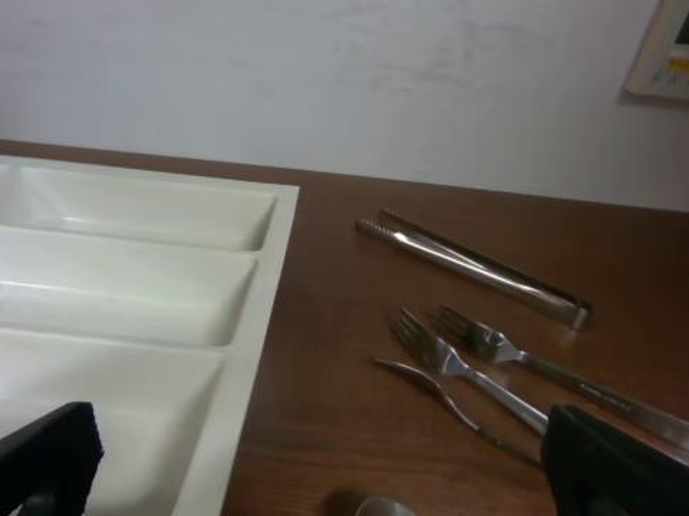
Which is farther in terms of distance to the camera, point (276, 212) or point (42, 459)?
point (276, 212)

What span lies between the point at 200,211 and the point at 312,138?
216 mm

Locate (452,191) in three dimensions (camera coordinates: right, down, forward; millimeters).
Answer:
(140, -87, 614)

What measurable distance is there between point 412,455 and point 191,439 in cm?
12.6

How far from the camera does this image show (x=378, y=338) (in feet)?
1.160

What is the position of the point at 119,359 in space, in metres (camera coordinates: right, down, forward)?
(-0.124, 0.056, 0.249)

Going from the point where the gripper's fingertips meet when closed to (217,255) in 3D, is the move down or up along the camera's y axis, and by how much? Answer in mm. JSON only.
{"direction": "up", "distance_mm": 36}

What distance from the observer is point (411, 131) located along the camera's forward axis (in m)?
0.587

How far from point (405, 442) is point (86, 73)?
0.551 metres

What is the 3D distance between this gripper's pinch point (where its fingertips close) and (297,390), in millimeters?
215

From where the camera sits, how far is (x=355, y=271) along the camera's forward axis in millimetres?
425

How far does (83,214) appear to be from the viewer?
1.409 ft

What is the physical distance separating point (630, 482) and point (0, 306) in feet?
1.268

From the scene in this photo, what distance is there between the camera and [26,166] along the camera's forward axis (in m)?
0.409

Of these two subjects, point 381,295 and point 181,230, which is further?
point 181,230

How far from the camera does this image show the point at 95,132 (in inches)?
22.92

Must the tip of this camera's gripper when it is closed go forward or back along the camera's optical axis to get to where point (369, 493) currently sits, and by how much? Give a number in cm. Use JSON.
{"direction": "forward", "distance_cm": 15.4}

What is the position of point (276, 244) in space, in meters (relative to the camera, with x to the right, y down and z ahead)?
(-0.052, -0.010, 0.353)

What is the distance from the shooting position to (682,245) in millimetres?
556

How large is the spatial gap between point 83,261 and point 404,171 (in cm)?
40.7

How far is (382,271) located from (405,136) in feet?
0.768

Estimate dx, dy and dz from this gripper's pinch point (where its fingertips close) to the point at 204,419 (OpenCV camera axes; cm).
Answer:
(-5.9, 4.1, 11.9)

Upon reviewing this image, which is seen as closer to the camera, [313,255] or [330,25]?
[313,255]

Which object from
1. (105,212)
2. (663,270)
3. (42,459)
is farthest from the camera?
(663,270)

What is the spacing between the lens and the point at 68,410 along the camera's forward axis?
0.084 meters

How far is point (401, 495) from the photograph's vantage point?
0.822 ft

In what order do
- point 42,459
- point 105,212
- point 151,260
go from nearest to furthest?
point 42,459, point 151,260, point 105,212
